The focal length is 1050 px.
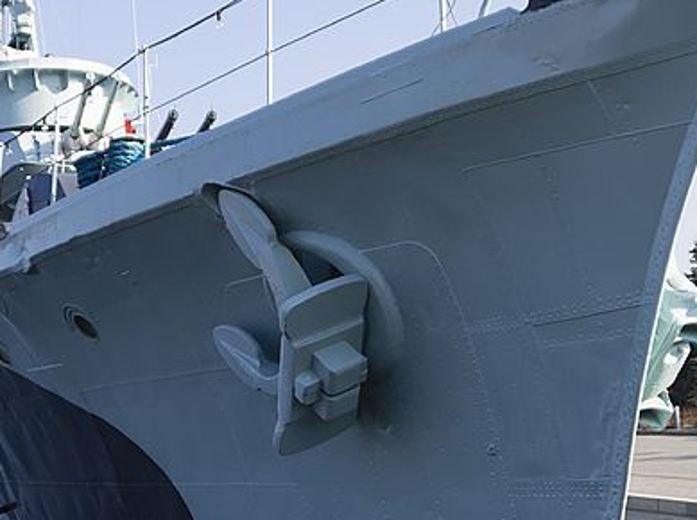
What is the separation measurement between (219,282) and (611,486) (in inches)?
84.6

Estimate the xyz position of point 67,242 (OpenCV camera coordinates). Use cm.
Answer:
(-156, -9, 579)

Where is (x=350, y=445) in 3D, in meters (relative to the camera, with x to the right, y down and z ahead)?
(0.01, 0.88, 4.91)

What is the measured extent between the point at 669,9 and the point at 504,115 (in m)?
0.71

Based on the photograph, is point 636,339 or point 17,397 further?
point 17,397

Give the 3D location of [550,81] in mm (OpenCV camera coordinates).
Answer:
(727, -637, 3867)

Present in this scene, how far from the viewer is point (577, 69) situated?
12.5ft

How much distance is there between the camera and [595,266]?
160 inches

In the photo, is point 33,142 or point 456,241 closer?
point 456,241

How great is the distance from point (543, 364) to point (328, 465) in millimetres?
1289

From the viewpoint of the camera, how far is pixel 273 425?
5169 millimetres

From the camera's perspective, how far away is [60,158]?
23.3 feet

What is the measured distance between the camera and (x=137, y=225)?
5.36m

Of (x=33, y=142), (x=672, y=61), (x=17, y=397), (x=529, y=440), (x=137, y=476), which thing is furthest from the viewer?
(x=33, y=142)

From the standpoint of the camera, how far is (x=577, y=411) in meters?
4.19

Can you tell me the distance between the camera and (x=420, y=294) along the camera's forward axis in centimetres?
454

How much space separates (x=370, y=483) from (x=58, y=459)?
9.82ft

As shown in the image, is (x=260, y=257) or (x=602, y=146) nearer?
(x=602, y=146)

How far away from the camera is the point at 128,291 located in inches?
224

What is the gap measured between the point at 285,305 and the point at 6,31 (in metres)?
12.9

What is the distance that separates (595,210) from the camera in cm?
401

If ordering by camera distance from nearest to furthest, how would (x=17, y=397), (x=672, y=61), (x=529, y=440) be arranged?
(x=672, y=61)
(x=529, y=440)
(x=17, y=397)

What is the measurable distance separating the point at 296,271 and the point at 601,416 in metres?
1.43
